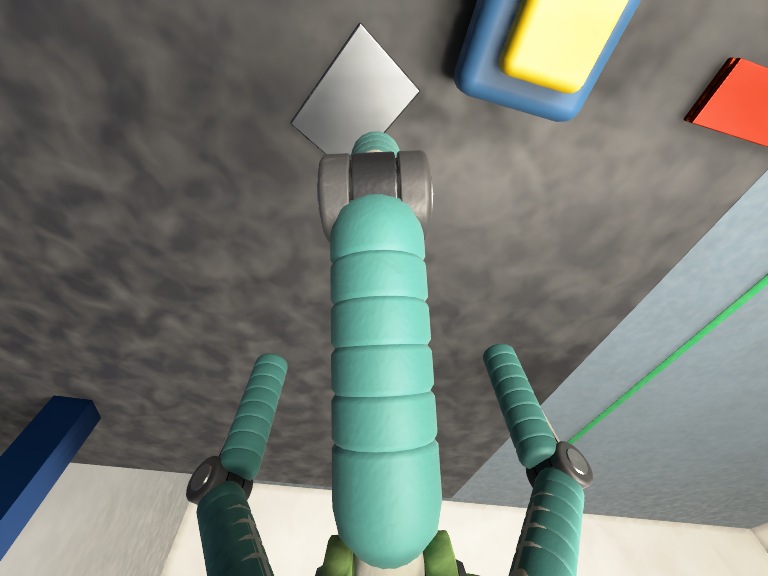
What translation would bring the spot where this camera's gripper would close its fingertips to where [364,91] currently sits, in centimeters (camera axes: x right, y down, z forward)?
(-1.6, -17.8, 15.8)

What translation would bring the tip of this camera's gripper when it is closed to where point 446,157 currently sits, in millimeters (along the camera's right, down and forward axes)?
(62, -136, 198)

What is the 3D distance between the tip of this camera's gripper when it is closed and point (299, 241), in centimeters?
28.2

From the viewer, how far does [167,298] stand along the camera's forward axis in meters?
0.443

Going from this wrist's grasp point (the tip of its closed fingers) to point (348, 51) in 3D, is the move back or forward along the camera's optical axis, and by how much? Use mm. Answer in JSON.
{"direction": "forward", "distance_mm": 140}

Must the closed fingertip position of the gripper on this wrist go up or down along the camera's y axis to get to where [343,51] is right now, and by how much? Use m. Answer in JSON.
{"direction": "up", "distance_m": 0.200}

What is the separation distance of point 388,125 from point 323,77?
0.067m

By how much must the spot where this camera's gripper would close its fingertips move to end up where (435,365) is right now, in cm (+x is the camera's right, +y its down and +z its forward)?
(8.2, 11.6, 40.0)

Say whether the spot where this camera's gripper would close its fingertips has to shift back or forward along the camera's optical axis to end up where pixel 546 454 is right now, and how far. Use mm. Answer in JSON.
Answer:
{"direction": "back", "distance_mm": 24}

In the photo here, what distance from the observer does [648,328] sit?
165.4 cm

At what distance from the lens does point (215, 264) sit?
0.409 metres

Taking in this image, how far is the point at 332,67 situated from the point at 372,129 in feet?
0.190

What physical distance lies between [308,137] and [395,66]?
0.320 feet

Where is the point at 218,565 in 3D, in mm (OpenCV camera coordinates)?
(-41, 68, 82)

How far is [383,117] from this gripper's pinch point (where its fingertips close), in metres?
0.235

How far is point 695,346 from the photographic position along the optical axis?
173.9 centimetres

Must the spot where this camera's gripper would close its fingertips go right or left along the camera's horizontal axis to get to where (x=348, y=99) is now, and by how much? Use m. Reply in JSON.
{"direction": "left", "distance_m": 0.031}

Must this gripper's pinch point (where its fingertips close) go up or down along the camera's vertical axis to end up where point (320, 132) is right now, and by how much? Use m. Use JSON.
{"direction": "up", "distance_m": 0.152}

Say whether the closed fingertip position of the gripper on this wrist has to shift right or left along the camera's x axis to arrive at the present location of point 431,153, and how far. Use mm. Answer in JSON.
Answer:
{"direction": "right", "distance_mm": 47}

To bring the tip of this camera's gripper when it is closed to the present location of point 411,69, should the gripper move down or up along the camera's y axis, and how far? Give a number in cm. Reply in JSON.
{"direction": "up", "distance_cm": 19.3}
